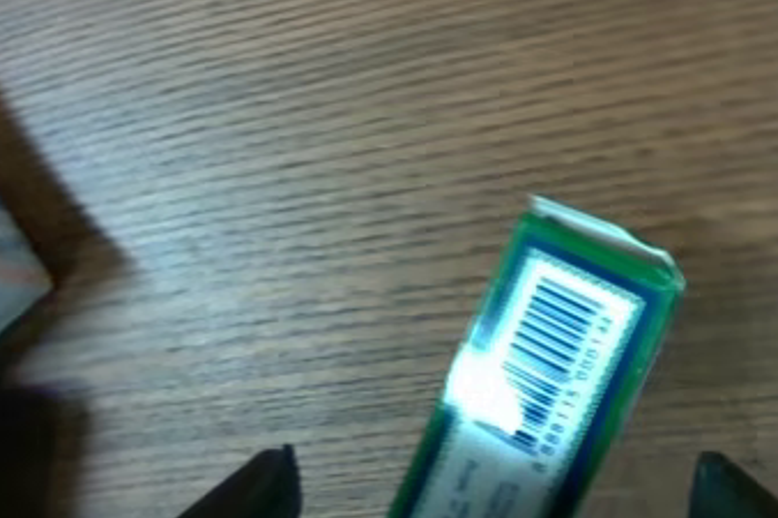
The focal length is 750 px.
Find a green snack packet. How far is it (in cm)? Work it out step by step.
Pixel: (558, 351)
Edge pixels: (437, 407), (591, 480)
Apparent span = sqrt((591 - 437)**2 + (480 - 407)**2) = 170 px
Actual span ~ 2.3 cm
Depth = focal length * actual span / apparent span = 750 * 2.3 / 170 = 10.1 cm
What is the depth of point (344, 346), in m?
0.146
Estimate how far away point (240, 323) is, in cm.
15.0
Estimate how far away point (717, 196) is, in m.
0.135
